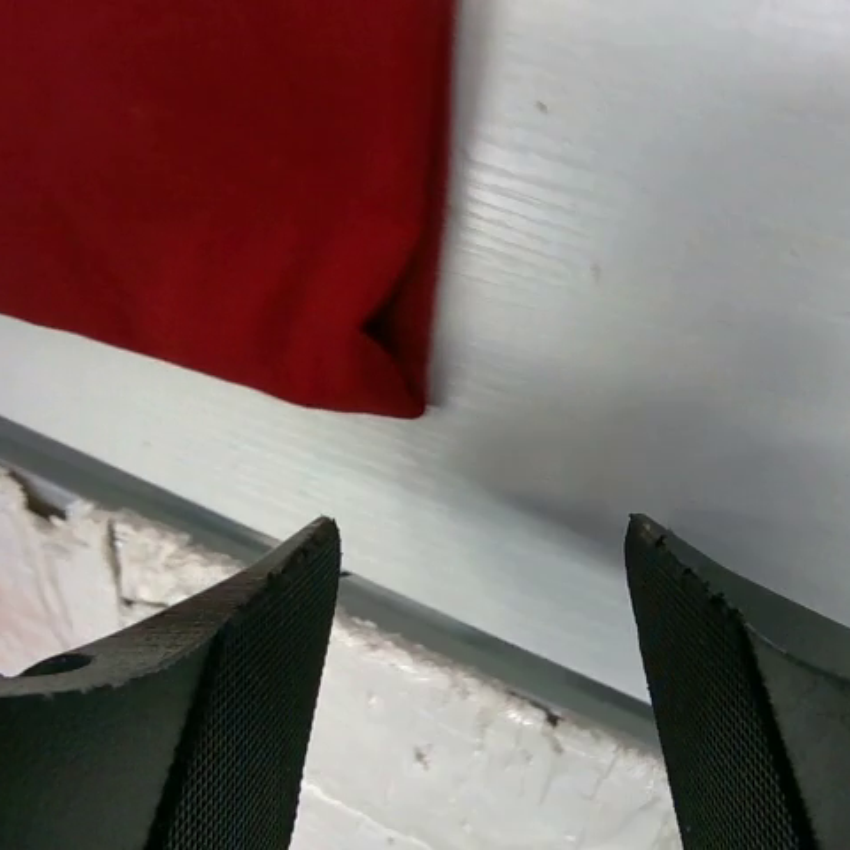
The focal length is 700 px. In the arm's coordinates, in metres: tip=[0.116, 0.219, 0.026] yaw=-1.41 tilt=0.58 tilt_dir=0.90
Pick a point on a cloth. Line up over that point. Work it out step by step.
Cloth: pixel (199, 185)
Going straight down, the gripper lands at: (510, 475)
Offset right in the picture: about -0.069 m
Offset up in the picture: about 0.065 m
Picture right, in the arm's axes = (cos(yaw), sin(yaw)) = (cos(-1.41), sin(-1.41)) = (0.160, -0.987)
Picture up, in the arm's axes = (-sin(yaw), cos(yaw)) = (0.987, 0.160)
Move = offset right * picture right + offset up * picture up = -0.069 * (0.160, -0.987) + 0.065 * (0.987, 0.160) = (0.053, 0.079) m
Target = tip + move = (0.116, 0.219) + (0.053, 0.079) = (0.169, 0.298) m
Length of the move = sqrt(0.053^2 + 0.079^2) = 0.095 m
Lined up before moving (within 0.02 m)? 0.095 >= 0.02, so no
